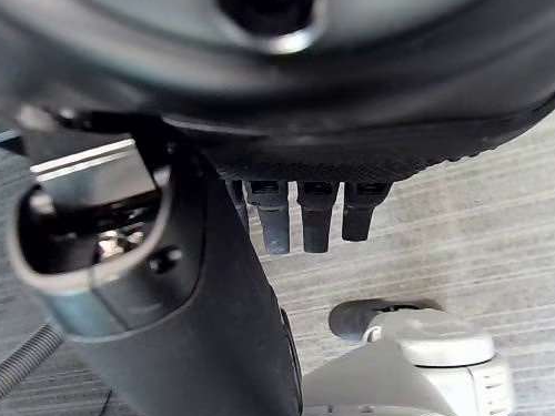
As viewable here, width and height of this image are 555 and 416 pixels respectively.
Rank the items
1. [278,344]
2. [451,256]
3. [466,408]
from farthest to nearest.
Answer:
[451,256] > [466,408] > [278,344]

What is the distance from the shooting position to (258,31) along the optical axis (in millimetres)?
46

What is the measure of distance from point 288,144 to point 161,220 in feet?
0.092

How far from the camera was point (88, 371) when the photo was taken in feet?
2.610

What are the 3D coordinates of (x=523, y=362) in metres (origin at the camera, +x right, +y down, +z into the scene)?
(0.380, 0.239, 0.478)

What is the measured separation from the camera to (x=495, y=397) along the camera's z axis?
0.763 feet

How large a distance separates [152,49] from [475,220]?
587 mm

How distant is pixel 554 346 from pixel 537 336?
0.026m

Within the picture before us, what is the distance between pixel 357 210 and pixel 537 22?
9.9 cm

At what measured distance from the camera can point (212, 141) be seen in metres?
0.065

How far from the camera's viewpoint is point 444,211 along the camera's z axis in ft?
1.773

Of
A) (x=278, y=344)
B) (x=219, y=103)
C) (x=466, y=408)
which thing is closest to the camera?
(x=219, y=103)

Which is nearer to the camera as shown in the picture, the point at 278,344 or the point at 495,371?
the point at 278,344

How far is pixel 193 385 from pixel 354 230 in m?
0.109

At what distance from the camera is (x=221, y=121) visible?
5.7 centimetres

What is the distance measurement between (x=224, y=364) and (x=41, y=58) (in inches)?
2.38

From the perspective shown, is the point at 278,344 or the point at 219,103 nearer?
the point at 219,103

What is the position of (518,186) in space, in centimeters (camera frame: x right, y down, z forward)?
(38.5, -3.3, 50.4)

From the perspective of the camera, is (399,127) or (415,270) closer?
(399,127)

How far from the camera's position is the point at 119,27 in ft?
0.147

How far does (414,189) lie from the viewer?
0.561 meters

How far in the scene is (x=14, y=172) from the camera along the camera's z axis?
964mm

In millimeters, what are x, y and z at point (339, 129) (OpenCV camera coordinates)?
(11, -14, 60)
